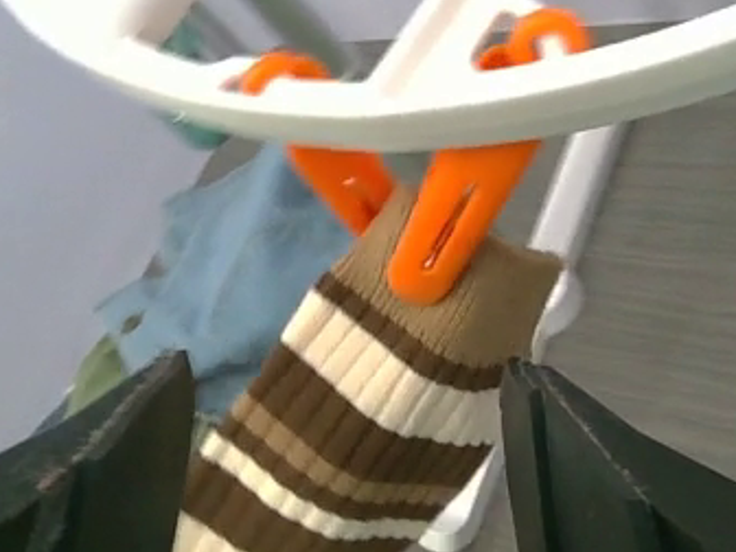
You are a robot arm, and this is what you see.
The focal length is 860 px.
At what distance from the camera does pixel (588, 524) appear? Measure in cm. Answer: roughly 9.5 centimetres
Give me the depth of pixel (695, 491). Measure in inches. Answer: roughly 3.4 inches
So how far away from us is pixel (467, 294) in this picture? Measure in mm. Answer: roughly 203 millimetres
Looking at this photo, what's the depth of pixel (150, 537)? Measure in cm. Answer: roughly 11.0 centimetres
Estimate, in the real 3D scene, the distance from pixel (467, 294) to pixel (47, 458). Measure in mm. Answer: roughly 125 millimetres
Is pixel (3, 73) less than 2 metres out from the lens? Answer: yes
